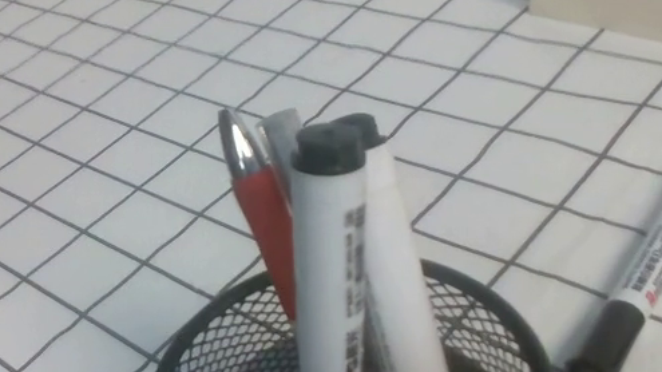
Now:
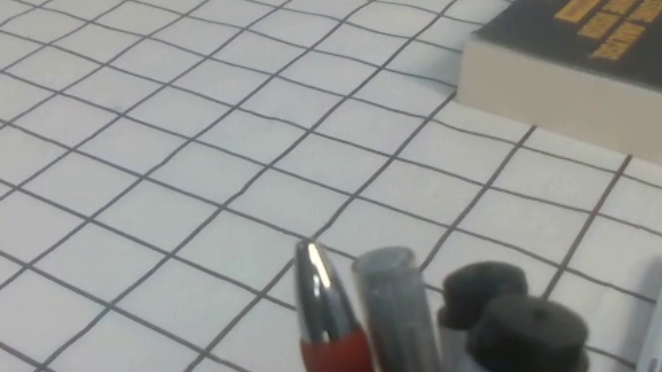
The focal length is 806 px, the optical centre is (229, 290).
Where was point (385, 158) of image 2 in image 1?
[453, 72]
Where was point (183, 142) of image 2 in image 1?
[273, 76]
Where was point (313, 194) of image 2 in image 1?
[381, 110]
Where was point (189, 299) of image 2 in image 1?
hidden
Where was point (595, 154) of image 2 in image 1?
[657, 50]
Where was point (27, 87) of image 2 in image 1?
[147, 43]
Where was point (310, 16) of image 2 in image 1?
out of view
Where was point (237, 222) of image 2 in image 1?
hidden
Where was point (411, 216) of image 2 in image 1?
[467, 121]
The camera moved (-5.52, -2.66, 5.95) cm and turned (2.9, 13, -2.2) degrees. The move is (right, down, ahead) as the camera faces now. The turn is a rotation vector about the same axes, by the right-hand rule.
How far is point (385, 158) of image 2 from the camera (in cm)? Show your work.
Match in image 1: (453, 72)
Lens distortion: small
With the camera's turn undone = (453, 72) rotated by (-2.9, -13, 2.2) degrees = (270, 127)
Shift in x = 270 − 385 = -115 px
Pixels from centre = 270 − 229 = 41 px
Depth = (focal length × move right − pixels from centre × move ahead) ÷ shift = (806 × (-5.52) − 41 × 5.95) ÷ (-115) = (-4449.12 − 243.95) ÷ (-115) = -4693.07 ÷ (-115) = 40.8 cm
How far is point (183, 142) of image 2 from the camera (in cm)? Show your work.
Match in image 1: (273, 76)
Lens distortion: small
With the camera's turn undone = (273, 76) rotated by (-2.9, -13, 2.2) degrees = (97, 115)
Shift in x = 97 − 183 = -86 px
Pixels from centre = 97 − 229 = -132 px
Depth = (focal length × move right − pixels from centre × move ahead) ÷ shift = (806 × (-5.52) − (-132) × 5.95) ÷ (-86) = (-4449.12 − (-785.4)) ÷ (-86) = -3663.72 ÷ (-86) = 42.6 cm
